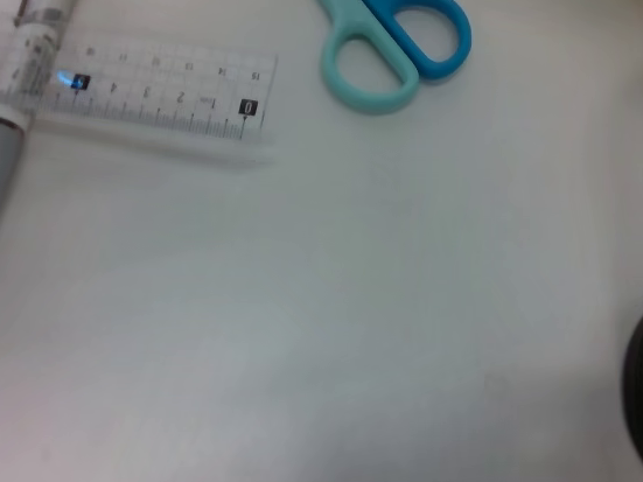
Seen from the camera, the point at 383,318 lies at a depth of 21.2 centimeters.
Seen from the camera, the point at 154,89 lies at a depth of 22.8 centimeters.
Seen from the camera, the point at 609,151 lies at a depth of 23.7 centimeters.
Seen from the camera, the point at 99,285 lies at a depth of 20.9 centimeters.
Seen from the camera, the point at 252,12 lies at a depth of 24.4 centimeters.
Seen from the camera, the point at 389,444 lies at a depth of 20.0 centimeters.
